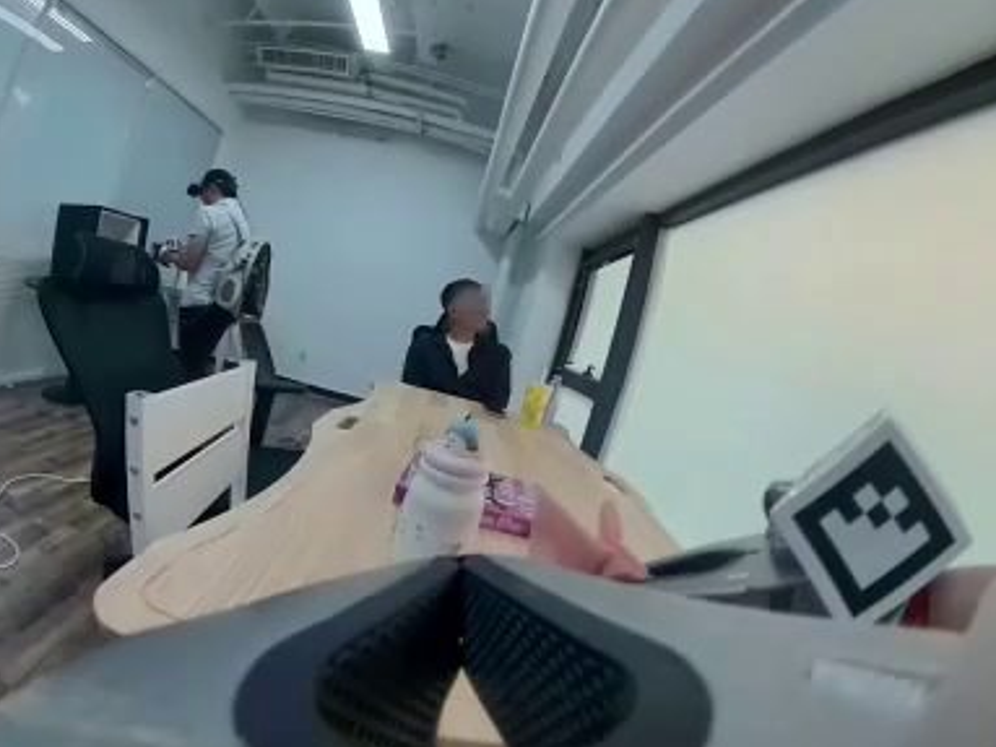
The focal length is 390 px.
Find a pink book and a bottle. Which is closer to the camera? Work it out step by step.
Pink book: at (508, 501), depth ≈ 60.3 cm
Bottle: at (451, 477), depth ≈ 33.6 cm
Depths: 33.6 < 60.3
Closer to the camera: bottle
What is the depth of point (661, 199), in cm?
148.2
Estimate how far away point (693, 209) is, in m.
1.36
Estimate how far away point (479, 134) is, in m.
3.10
